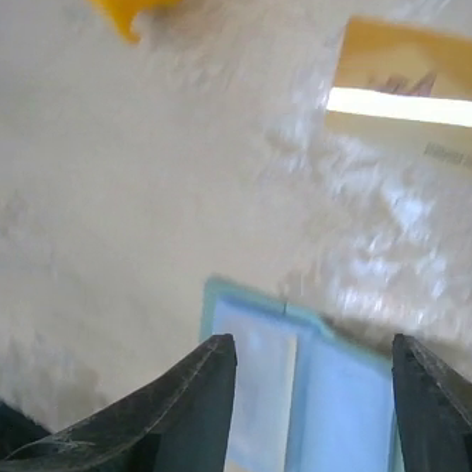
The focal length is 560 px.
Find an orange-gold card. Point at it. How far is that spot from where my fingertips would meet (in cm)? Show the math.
Where the fingertips would meet: pixel (312, 348), depth: about 14.9 cm
Orange-gold card: pixel (417, 92), depth: about 24.3 cm
Ahead = object depth - fingertip depth = 24.3 - 14.9 = 9.4 cm
Right of the fingertips: about 4.5 cm
Down from the fingertips: about -10.1 cm
Total distance = sqrt(ahead^2 + right^2 + down^2) = sqrt(9.4^2 + 4.5^2 + (-10.1)^2) = 14.5 cm
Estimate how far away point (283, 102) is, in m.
0.282
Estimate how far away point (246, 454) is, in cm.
32.0
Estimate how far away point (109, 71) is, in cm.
35.1
